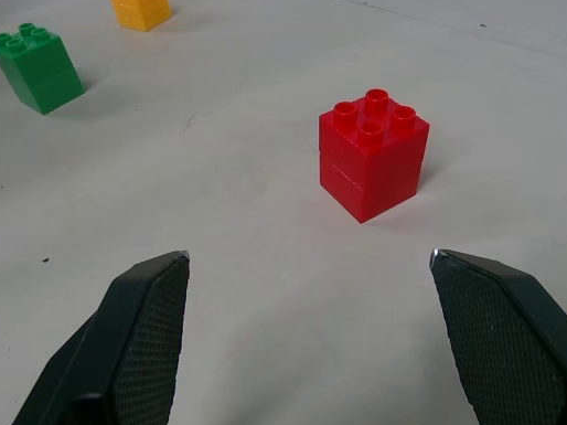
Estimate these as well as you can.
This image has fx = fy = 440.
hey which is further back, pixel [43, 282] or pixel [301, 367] pixel [43, 282]
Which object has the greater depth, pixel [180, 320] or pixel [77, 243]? pixel [77, 243]
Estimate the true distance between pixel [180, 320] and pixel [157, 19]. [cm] 31.5
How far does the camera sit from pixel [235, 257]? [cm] 17.5
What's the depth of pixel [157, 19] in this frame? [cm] 34.3
